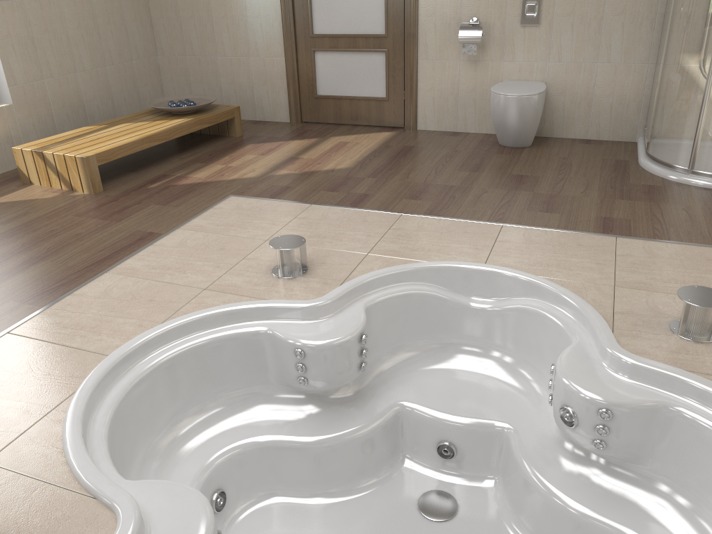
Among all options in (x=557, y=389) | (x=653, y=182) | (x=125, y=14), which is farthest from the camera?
(x=125, y=14)

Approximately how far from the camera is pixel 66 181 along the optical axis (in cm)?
360

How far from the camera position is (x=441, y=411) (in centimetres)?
232

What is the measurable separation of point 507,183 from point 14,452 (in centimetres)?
270

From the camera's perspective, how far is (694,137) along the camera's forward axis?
3.27 m

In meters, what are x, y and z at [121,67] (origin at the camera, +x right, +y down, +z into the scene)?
(-1.84, -1.57, 4.84)

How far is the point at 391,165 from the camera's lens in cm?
385

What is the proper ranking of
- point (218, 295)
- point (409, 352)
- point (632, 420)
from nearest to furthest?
point (632, 420)
point (218, 295)
point (409, 352)

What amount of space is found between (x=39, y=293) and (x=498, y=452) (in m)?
1.89

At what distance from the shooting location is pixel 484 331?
8.31 ft

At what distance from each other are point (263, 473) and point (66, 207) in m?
1.97

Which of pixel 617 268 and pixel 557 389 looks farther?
pixel 617 268

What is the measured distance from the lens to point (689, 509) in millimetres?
1809

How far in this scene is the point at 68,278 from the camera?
256cm

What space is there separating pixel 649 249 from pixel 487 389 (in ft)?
3.06

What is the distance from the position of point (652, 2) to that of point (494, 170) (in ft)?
4.71

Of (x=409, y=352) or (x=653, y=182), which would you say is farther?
(x=653, y=182)

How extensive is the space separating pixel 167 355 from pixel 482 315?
4.03 feet

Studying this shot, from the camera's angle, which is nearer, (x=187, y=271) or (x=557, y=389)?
(x=557, y=389)

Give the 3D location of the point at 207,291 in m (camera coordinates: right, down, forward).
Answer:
(-0.58, 0.10, 2.42)

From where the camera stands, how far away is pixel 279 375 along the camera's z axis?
231 centimetres

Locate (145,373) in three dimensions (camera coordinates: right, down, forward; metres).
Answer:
(-0.70, 0.35, 2.04)

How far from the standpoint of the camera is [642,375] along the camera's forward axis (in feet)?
6.12
